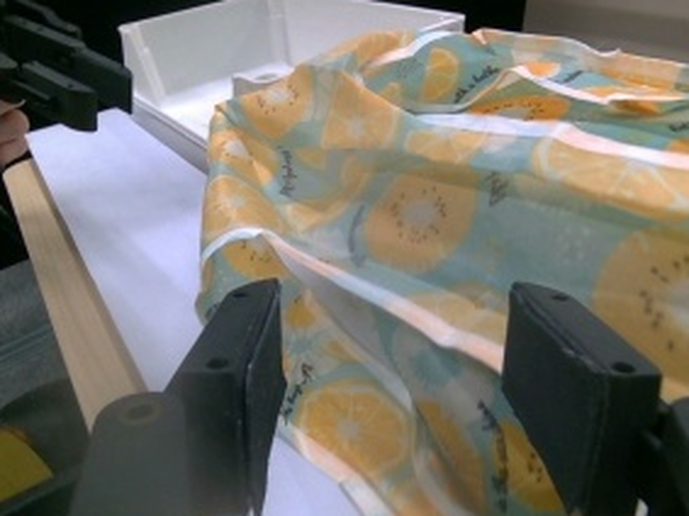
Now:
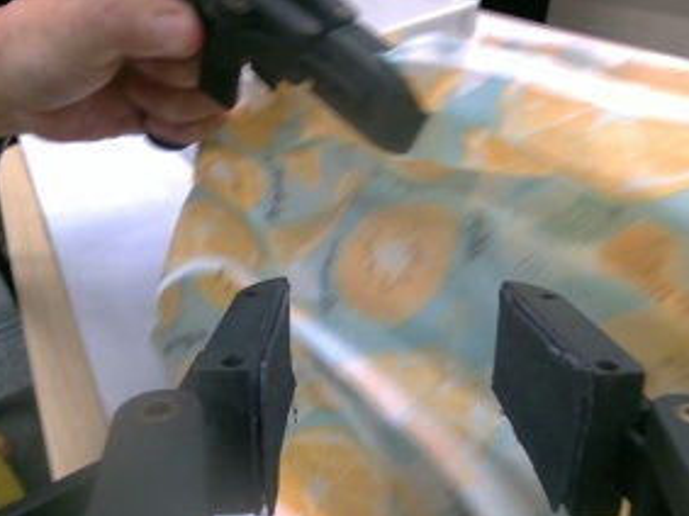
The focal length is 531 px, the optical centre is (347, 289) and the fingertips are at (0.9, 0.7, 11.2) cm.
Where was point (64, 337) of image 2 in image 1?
[91, 317]
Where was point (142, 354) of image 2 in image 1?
[184, 321]
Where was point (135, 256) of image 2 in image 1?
[170, 229]
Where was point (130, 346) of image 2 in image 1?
[170, 316]
